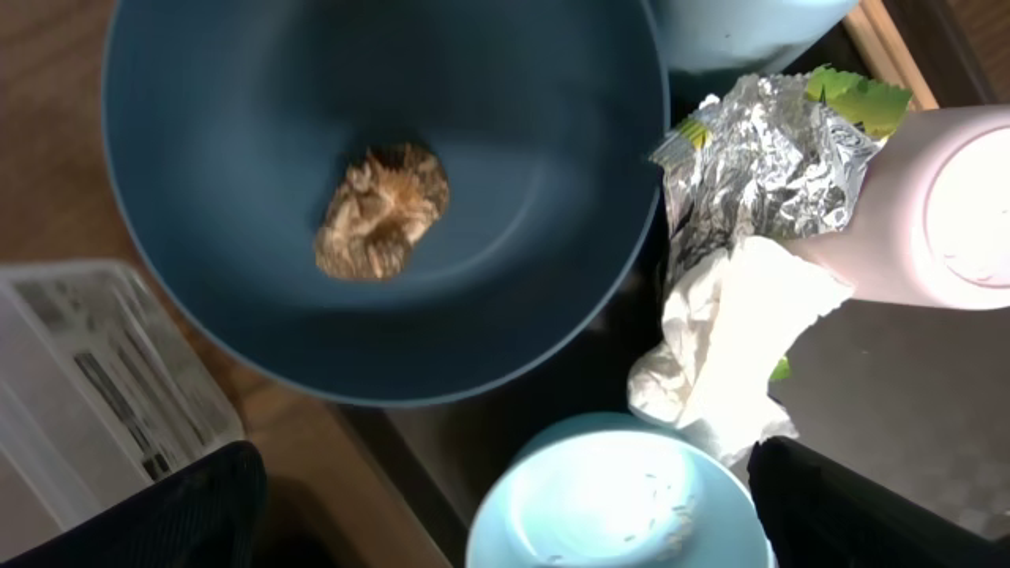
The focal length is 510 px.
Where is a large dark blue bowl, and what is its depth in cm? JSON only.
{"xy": [258, 85], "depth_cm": 21.2}
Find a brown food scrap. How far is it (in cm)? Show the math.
Pixel: (390, 199)
Endpoints: (352, 280), (416, 146)
Size in pixels = √((416 - 352)² + (280 - 146)²) = 148 px
Real size ≈ 6.0 cm
Distance from the camera = focal length · real size / size in pixels = 510 · 6.0 / 148 = 20.7 cm
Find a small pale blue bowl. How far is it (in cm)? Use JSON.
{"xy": [611, 497], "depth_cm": 23.8}
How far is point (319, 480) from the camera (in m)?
0.255
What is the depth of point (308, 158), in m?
0.227
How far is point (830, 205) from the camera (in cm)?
15.0
